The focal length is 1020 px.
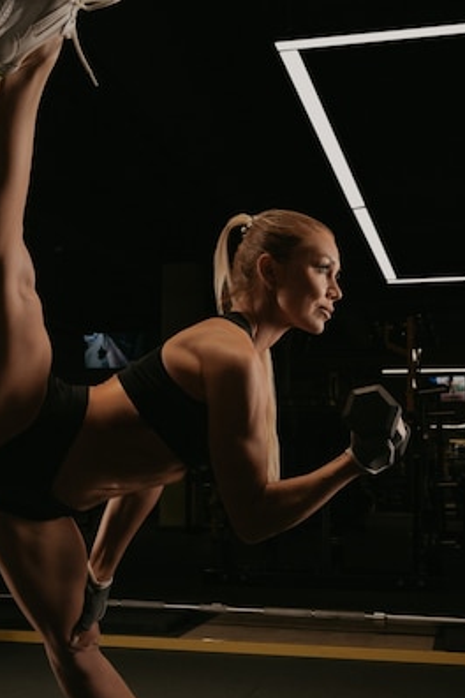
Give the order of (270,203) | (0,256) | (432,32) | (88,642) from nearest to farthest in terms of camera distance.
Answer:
1. (0,256)
2. (88,642)
3. (432,32)
4. (270,203)

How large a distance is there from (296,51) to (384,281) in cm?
693

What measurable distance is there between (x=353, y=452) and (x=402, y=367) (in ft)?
50.3

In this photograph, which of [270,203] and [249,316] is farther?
[270,203]

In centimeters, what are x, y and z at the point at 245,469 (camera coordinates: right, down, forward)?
(2, 21, 181)

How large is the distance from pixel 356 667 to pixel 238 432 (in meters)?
2.75

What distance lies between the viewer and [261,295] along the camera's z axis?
1.96 meters

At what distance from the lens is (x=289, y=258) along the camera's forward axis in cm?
193

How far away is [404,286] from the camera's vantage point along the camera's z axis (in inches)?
480

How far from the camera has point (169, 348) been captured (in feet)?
6.32

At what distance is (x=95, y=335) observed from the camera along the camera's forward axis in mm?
13486

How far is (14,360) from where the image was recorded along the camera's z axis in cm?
176

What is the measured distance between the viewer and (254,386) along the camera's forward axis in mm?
1835

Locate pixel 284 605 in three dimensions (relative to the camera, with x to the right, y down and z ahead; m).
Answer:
(0.28, 1.40, 5.70)

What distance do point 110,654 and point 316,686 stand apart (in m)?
0.99

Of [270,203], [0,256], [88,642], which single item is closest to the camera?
[0,256]

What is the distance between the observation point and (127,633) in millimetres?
4816

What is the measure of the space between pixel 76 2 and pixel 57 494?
3.00ft

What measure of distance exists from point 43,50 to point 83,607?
1.11m

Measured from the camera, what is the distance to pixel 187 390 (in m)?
1.89

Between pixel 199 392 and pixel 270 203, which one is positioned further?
pixel 270 203

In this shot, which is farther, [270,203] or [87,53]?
[270,203]

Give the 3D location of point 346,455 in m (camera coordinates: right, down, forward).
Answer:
(0.19, 0.18, 1.77)
